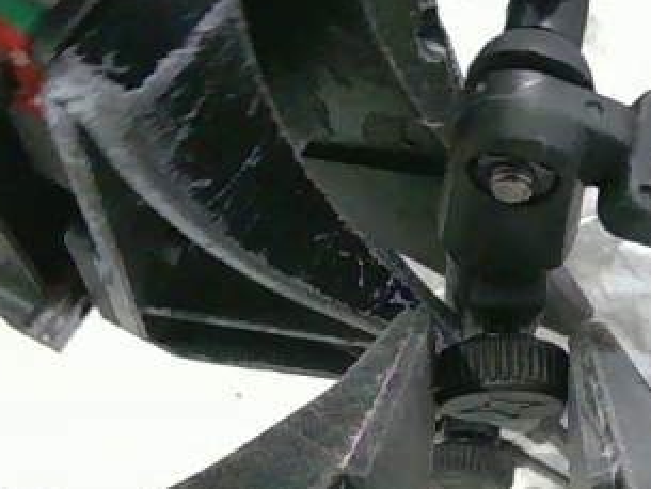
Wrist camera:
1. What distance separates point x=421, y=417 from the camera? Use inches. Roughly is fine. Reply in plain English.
In this image, the depth of point x=421, y=417 is roughly 5 in.
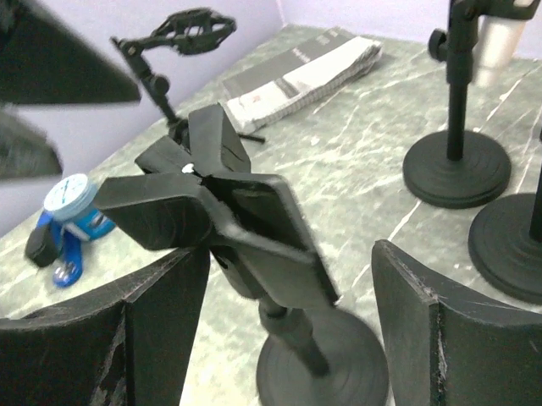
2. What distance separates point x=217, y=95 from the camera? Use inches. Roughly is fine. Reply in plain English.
In this image, the depth of point x=217, y=95 is roughly 27 in.
